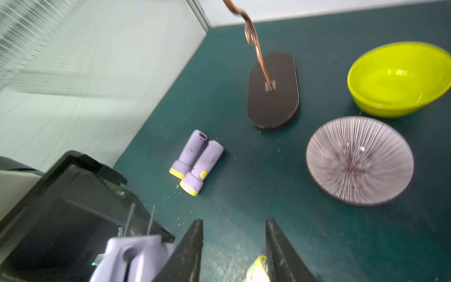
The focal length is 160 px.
**How far should the end effector advance along its axis to be level with the pale green flashlight @ column 257, row 269?
1) 5.9 centimetres
2) 9.0 centimetres**
1

**how much up/down does the arm need to go, in the tool frame, to face the pale green flashlight @ column 257, row 269 straight on
1) down: 16.4 centimetres
2) up: 16.4 centimetres**
1

**Measure the sideways offset of the pale green flashlight @ column 257, row 269 from the jaws.
1) left: 3.6 centimetres
2) right: 3.6 centimetres**
2

